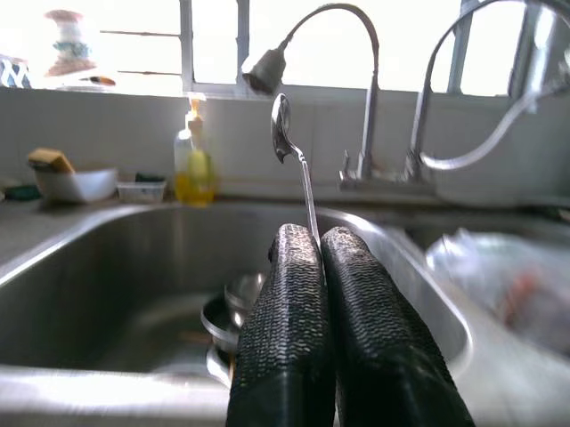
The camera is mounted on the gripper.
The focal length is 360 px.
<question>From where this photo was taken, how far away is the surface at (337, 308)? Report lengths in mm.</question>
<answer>69 mm</answer>
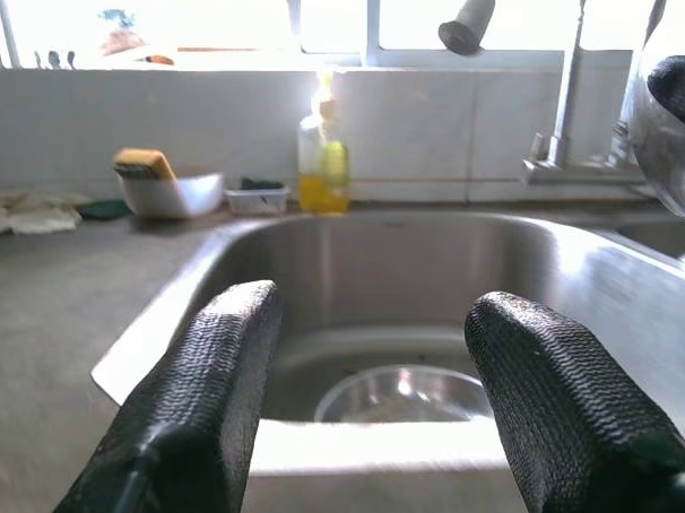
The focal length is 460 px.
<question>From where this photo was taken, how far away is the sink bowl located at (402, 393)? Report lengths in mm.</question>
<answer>480 mm</answer>
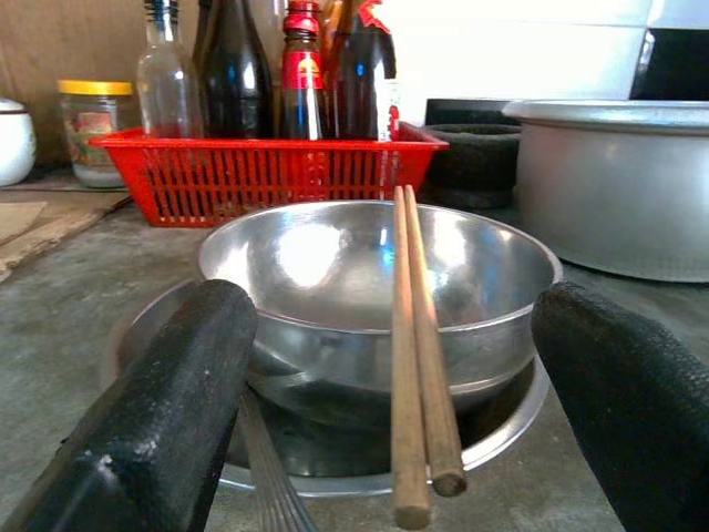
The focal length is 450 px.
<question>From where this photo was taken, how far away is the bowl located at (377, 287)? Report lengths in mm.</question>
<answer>236 mm</answer>
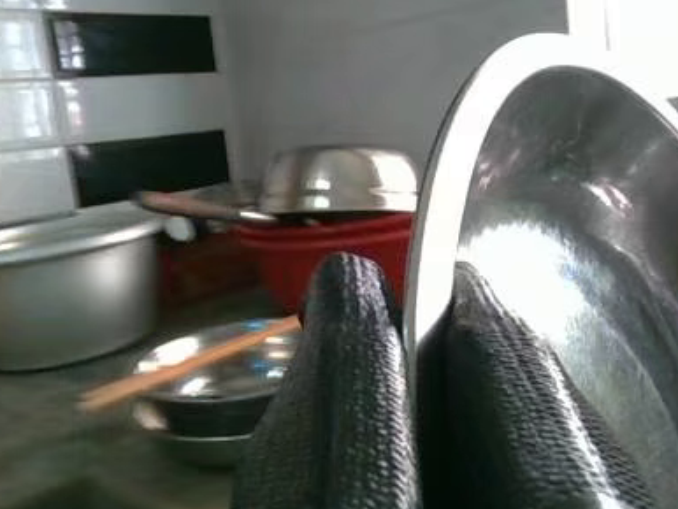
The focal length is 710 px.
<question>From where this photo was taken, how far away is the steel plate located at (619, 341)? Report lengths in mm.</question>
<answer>184 mm</answer>
